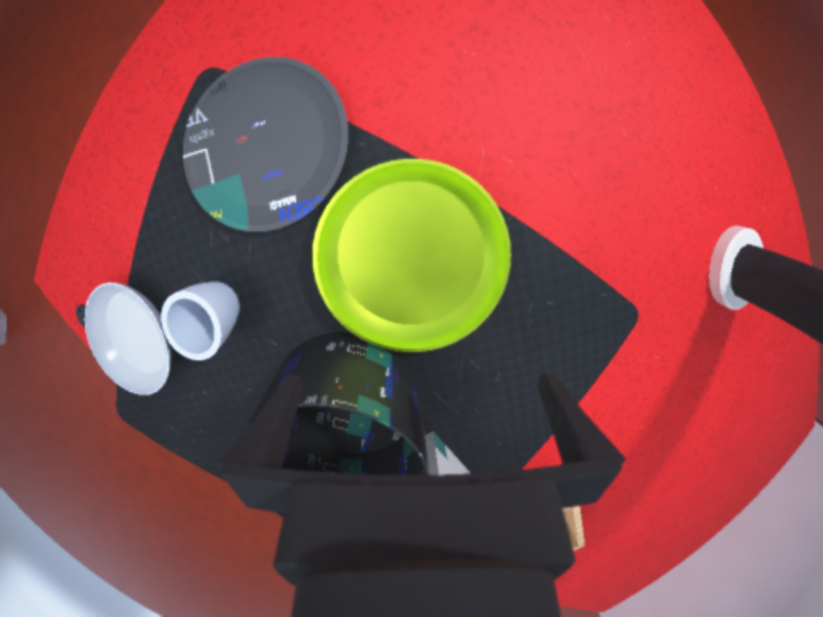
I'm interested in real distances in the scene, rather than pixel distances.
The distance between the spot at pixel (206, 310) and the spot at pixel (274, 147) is 0.15 metres.
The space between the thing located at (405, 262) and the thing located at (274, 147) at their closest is 0.01 metres.
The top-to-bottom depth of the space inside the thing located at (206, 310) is 0.05 metres.
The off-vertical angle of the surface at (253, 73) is 64 degrees.
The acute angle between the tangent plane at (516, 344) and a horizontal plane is 0 degrees.
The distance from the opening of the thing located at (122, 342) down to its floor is 0.02 metres.
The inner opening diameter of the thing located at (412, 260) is 0.13 metres.
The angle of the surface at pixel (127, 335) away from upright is 90 degrees.
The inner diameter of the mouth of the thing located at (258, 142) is 0.12 metres.
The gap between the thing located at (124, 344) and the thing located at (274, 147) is 0.10 metres.
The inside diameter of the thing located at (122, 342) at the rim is 0.11 metres.
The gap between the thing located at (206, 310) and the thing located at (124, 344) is 0.03 metres.
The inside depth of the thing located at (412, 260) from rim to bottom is 0.02 metres.
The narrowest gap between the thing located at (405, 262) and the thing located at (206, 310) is 0.07 metres.
